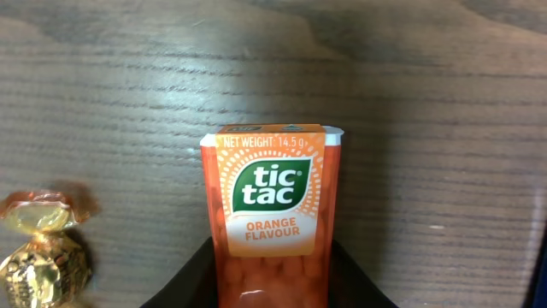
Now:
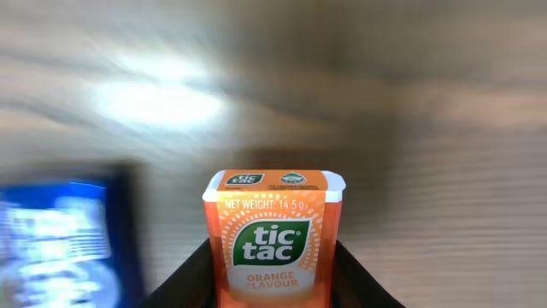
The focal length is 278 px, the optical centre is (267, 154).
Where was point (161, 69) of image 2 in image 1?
out of view
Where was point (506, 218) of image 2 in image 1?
out of view
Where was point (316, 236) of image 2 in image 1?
moved
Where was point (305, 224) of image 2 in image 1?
moved
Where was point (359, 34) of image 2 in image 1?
out of view
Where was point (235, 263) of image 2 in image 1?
moved
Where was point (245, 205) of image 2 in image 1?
moved
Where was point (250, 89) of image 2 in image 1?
out of view
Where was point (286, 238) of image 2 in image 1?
moved
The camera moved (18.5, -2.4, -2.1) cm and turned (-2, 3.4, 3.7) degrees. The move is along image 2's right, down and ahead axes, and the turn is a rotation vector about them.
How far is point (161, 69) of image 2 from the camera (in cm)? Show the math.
Same point in image 1: out of view, so can't triangulate
Depth ~ 10.7 cm
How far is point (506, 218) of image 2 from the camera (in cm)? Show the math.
Same point in image 1: out of view, so can't triangulate
Depth ~ 13.3 cm
